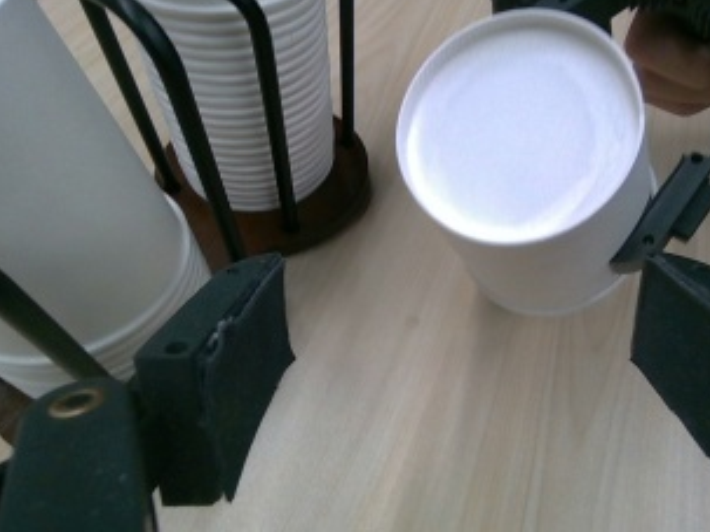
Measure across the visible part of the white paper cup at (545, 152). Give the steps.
Physical span ≈ 4.9 cm
Endpoints: (444, 226), (637, 86)
Span in pixels = √((637 − 444)² + (226 − 86)²) = 238 px
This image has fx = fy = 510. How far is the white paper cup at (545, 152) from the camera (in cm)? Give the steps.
Depth = focal length × physical span / span in pixels = 510 × 4.9 / 238 = 10.5 cm
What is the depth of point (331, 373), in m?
0.209
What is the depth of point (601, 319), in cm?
23.6
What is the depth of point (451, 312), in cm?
23.1
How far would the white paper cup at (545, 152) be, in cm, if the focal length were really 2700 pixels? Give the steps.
Depth = focal length × physical span / span in pixels = 2700 × 4.9 / 238 = 55.6 cm
